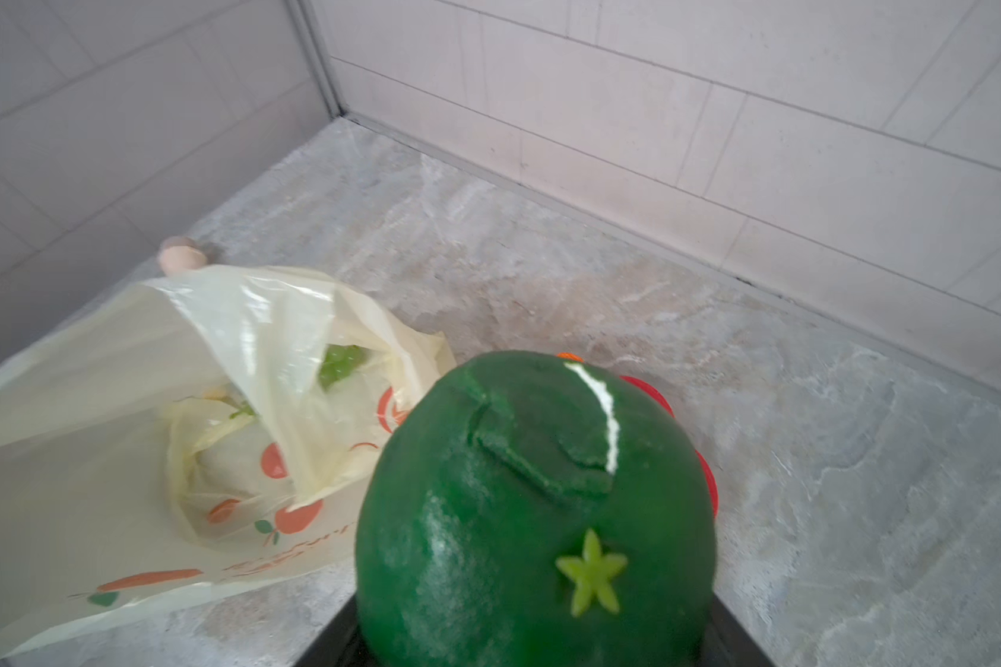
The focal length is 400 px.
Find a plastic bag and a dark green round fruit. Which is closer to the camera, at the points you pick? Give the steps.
Plastic bag: pixel (236, 503), depth ≈ 38.3 cm
Dark green round fruit: pixel (493, 485), depth ≈ 6.4 cm
Comparison: 6.4 < 38.3
Answer: dark green round fruit
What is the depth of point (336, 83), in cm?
69.0
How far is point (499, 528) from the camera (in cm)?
6.1
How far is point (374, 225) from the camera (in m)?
0.581
